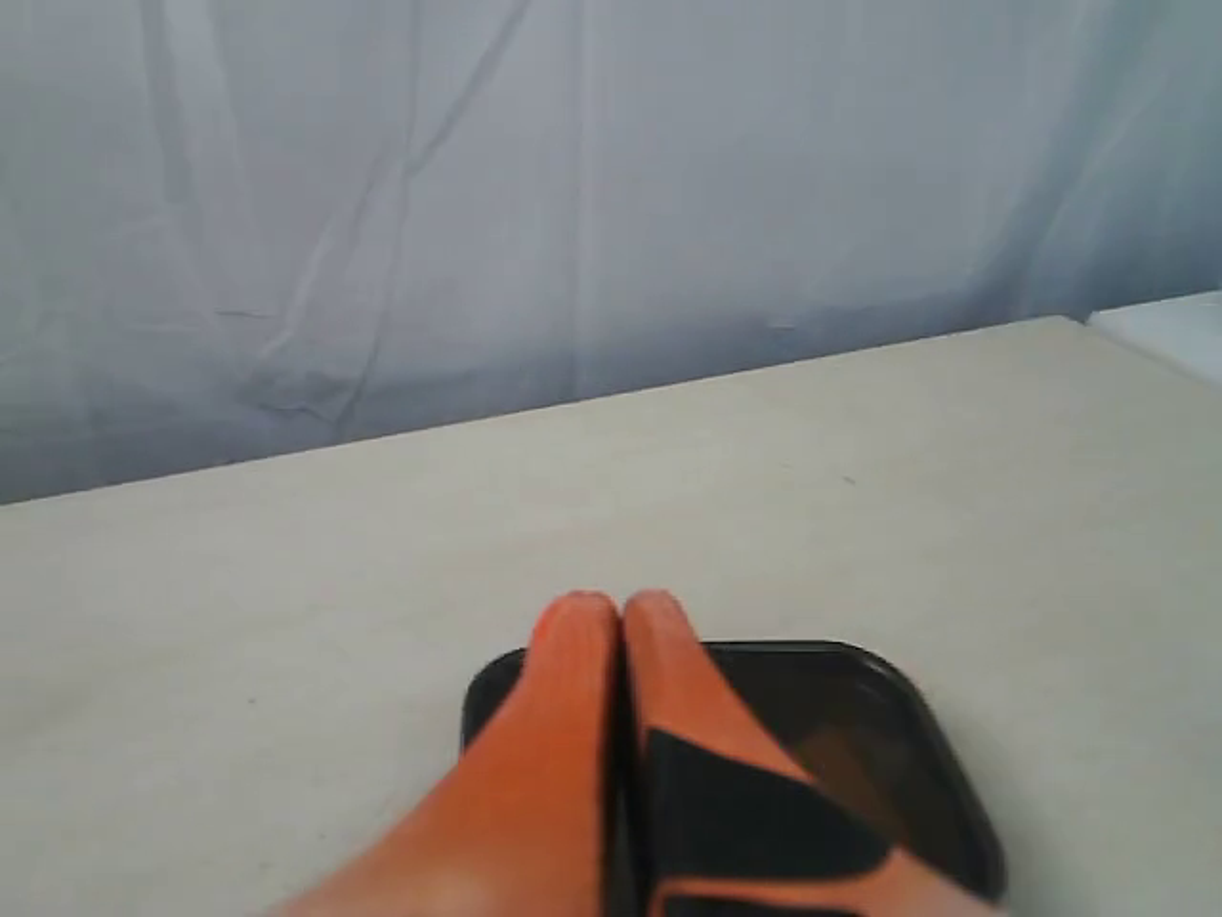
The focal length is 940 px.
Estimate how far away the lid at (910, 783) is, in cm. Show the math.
Physical span: about 15.1 cm
Edges: (781, 642), (1003, 884)
Apparent span = sqrt((1003 - 781)^2 + (884 - 642)^2) = 328 px
Depth = focal length * physical span / apparent span = 940 * 15.1 / 328 = 43.3 cm
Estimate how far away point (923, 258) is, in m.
0.982
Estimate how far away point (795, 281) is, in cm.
92.2
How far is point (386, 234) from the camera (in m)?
0.717
